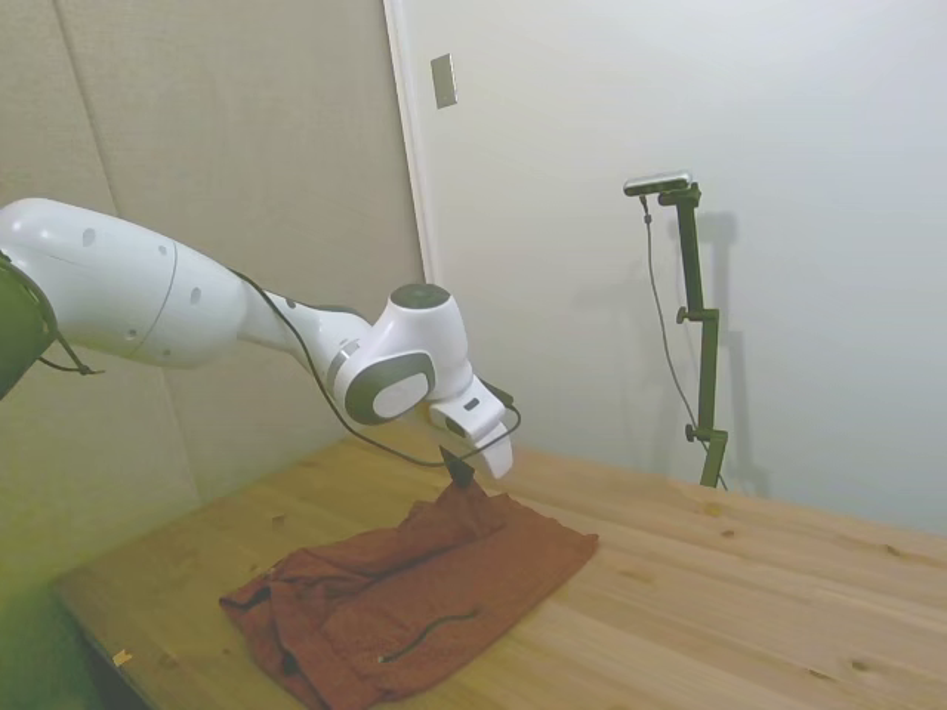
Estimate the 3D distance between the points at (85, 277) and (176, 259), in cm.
6.9
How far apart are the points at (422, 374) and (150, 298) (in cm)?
28.9
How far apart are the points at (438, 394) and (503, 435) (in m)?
0.10
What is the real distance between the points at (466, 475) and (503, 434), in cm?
14.8
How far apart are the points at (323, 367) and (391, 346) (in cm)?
9.0
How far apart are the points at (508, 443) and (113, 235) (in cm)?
48.1
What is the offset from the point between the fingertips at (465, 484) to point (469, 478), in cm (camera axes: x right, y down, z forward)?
0.7, -1.2, -1.7
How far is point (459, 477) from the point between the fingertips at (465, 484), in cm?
3.5
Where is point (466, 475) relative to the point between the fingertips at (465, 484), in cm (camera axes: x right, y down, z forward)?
0.3, -2.0, -3.0
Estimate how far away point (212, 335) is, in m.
0.49
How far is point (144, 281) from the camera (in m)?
0.45
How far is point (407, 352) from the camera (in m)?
0.65
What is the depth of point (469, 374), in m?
0.73
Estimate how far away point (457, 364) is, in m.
0.70
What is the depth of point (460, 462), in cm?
81.9
